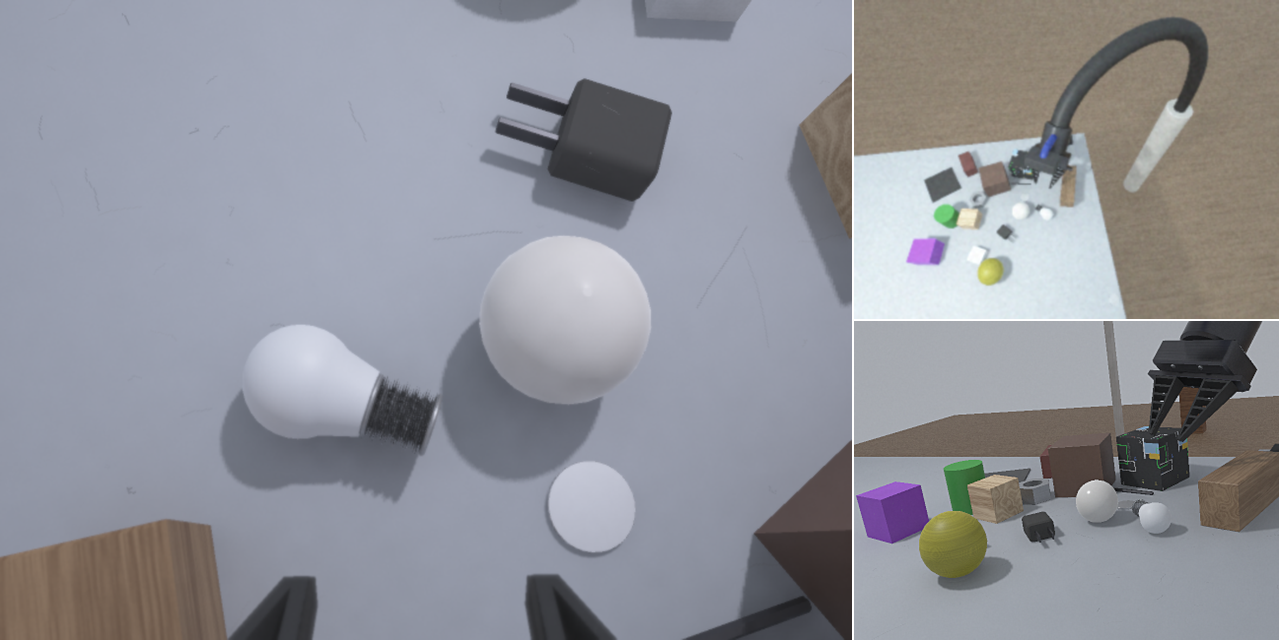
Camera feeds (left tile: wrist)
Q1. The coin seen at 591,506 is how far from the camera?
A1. I'd estimate 192 millimetres.

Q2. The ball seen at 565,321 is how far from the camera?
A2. I'd estimate 165 millimetres.

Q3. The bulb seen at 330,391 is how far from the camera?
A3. I'd estimate 172 millimetres.

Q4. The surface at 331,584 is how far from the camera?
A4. I'd estimate 183 millimetres.

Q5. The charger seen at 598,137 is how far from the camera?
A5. I'd estimate 206 millimetres.

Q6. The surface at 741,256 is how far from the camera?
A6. I'd estimate 219 millimetres.

